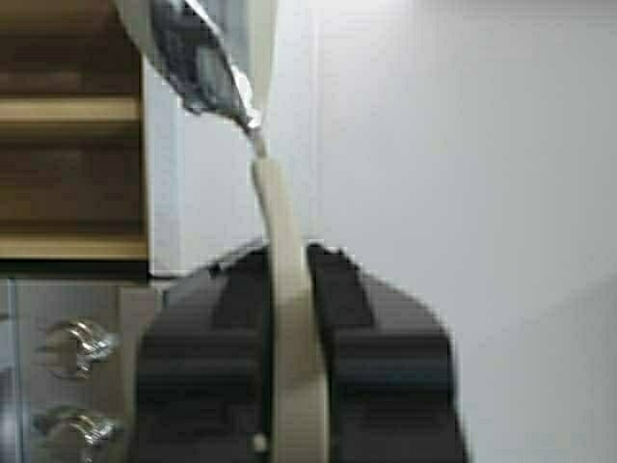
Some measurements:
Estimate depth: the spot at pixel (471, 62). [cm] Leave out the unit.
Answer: 107.1
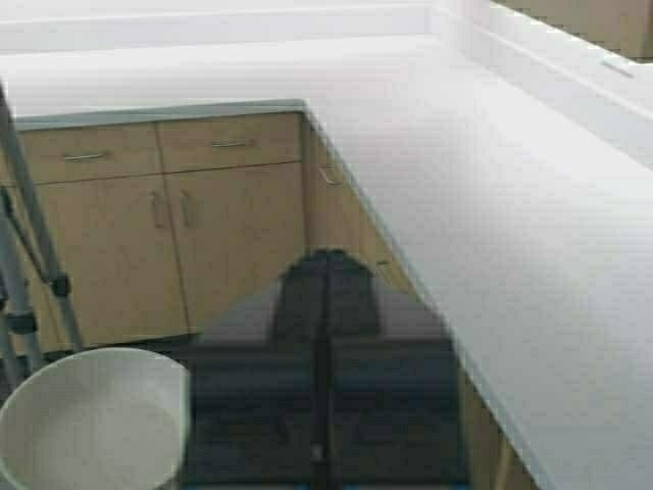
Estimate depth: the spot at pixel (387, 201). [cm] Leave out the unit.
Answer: 102.5
